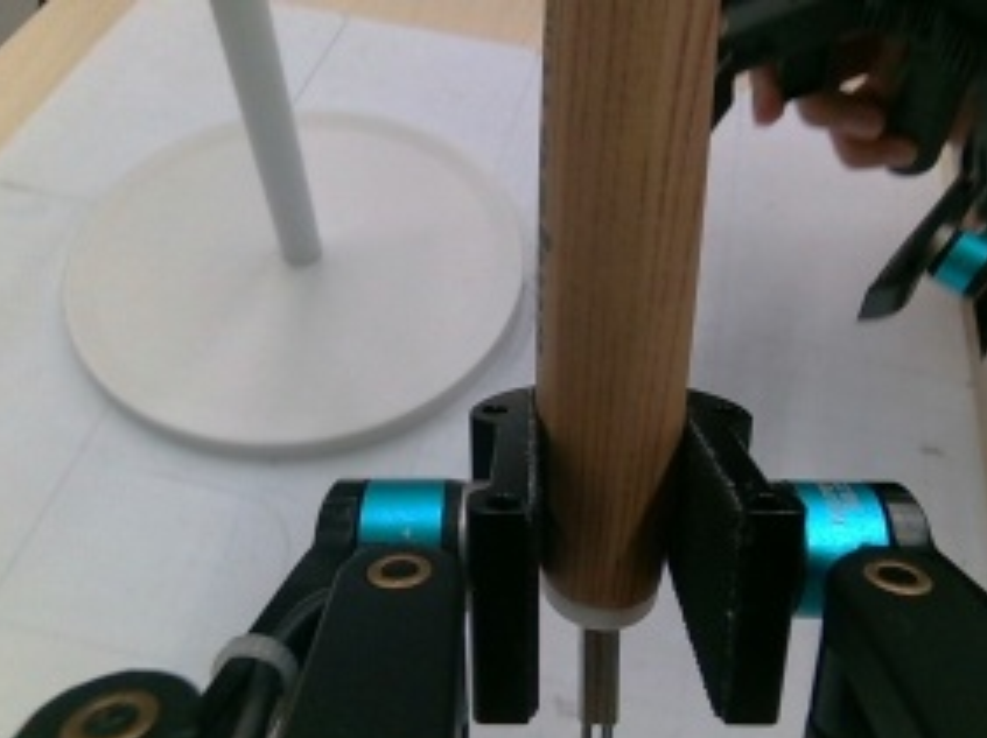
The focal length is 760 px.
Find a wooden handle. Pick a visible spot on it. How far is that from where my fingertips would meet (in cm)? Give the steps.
Where the fingertips would meet: at (597, 470), depth ~ 11.4 cm
Wooden handle: at (628, 47), depth ~ 7.7 cm
Forward = object depth - fingertip depth = 7.7 - 11.4 = -3.7 cm
Right of the fingertips ~ 0.0 cm
Down from the fingertips ~ -4.6 cm
Straight-line distance = sqrt(forward**2 + right**2 + down**2) = sqrt((-3.7)**2 + 0.0**2 + (-4.6)**2) = 5.9 cm
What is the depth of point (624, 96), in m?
0.078
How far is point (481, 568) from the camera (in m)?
0.079
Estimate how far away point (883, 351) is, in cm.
36.6
